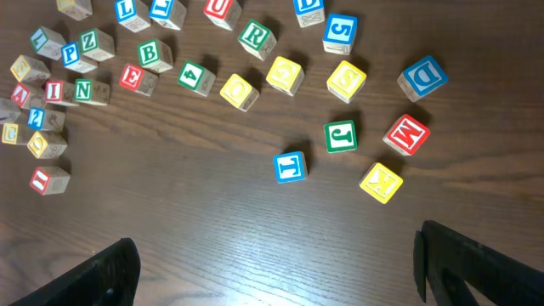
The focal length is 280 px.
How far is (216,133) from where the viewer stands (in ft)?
1.149

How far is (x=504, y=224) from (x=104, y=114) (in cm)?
50.4

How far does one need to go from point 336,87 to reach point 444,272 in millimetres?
228

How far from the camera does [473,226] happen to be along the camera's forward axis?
10.83 inches

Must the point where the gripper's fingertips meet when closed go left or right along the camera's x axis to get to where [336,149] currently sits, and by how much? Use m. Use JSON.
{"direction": "right", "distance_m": 0.069}

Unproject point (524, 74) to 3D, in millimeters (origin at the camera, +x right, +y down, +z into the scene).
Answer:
(251, -76, 269)

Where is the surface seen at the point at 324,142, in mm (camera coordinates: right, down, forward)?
(63, -11, 315)

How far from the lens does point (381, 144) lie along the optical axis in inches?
11.80

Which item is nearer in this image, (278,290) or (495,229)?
(495,229)

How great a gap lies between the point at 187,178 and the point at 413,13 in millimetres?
327

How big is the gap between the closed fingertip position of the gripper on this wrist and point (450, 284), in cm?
5.6

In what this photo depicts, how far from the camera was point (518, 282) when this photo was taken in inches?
2.26

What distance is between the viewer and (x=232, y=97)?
1.031 feet

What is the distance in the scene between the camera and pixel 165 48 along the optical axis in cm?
35.8

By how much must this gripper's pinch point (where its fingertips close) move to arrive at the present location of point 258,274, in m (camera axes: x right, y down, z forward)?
(-0.012, 0.112, 0.235)

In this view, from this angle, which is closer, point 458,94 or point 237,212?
point 458,94

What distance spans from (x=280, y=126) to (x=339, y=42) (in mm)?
111

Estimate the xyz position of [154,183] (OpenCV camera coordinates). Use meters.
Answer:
(-0.155, 0.043, 0.372)

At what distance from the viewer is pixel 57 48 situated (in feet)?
1.338

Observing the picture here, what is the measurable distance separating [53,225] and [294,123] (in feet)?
1.307

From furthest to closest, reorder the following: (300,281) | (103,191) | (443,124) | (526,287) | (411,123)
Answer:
1. (103,191)
2. (300,281)
3. (443,124)
4. (411,123)
5. (526,287)

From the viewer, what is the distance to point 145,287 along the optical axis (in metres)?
0.371

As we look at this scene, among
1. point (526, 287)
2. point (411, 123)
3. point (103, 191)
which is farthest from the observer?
point (103, 191)

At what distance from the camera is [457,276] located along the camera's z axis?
0.254ft

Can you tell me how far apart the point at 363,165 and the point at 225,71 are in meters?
0.202

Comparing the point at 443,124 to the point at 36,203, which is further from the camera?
the point at 36,203

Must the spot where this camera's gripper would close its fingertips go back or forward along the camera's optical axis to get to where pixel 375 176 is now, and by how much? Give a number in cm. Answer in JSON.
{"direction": "forward", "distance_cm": 17.7}
